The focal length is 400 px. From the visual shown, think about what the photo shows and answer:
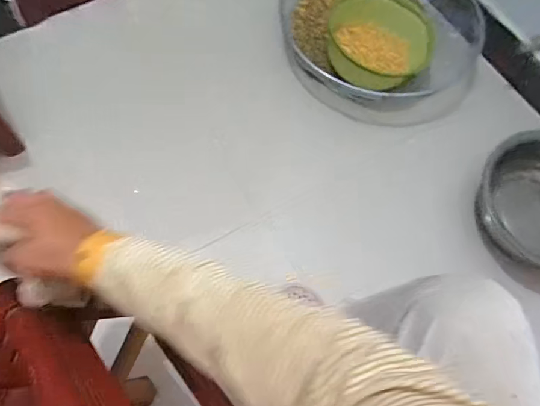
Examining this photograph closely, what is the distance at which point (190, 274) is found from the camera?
0.325 m

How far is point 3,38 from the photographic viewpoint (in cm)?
103.7

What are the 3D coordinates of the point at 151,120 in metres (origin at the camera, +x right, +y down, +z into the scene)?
(-0.369, -0.249, 1.239)

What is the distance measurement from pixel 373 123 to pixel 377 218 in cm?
24.1

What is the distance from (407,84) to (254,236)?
0.586 meters

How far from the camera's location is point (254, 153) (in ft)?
4.104

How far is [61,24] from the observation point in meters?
1.115

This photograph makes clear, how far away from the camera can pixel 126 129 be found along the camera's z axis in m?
1.224

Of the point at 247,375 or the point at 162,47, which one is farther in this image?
the point at 162,47

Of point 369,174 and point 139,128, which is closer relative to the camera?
point 369,174

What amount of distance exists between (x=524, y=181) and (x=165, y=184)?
96.6 cm

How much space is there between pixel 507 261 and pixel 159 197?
954 millimetres

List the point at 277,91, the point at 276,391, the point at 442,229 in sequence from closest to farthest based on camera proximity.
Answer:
the point at 276,391
the point at 442,229
the point at 277,91

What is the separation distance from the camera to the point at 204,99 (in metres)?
1.245

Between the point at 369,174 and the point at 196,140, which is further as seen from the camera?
the point at 196,140

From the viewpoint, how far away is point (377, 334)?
30.1cm

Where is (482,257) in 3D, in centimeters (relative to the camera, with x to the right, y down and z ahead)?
(47.9, 13.0, 96.4)

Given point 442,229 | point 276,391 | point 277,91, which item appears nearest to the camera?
point 276,391

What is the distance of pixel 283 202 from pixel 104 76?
0.640m

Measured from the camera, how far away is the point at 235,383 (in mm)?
300

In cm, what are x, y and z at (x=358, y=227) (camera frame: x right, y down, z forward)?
(23.3, 7.1, 111.9)

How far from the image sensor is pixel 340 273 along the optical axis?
1150 mm

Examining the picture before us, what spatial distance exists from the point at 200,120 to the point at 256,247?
1.410 feet
